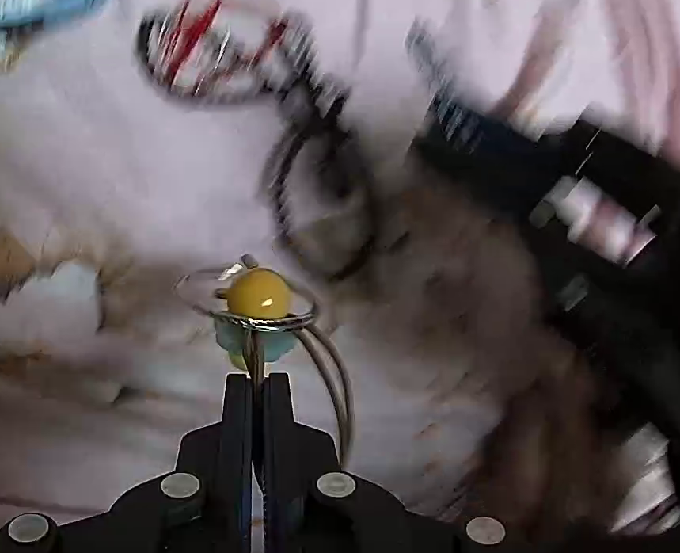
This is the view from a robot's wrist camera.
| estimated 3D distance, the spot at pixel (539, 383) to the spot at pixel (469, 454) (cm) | 6.2 |
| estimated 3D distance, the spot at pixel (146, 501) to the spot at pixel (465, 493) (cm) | 25.1 |
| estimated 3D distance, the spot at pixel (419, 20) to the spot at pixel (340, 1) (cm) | 4.9 |
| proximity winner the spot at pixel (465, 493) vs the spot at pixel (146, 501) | spot at pixel (146, 501) |
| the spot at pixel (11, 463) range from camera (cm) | 15.5 |
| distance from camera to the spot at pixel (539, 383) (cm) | 28.1 |
